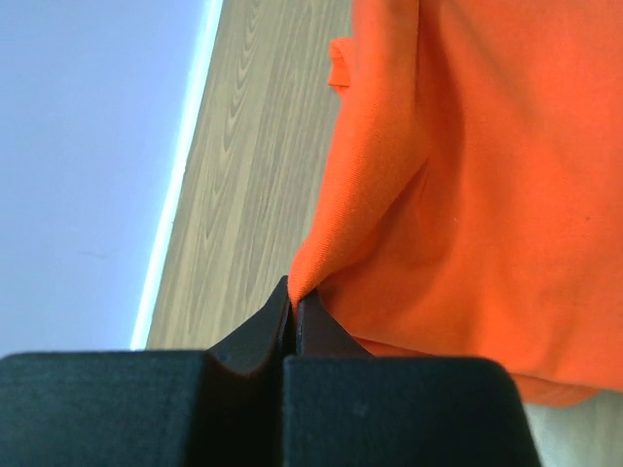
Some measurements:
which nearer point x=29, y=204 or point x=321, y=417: Point x=321, y=417
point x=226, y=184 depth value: 38.1 centimetres
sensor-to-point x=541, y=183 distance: 15.7 centimetres
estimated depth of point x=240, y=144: 37.6 centimetres
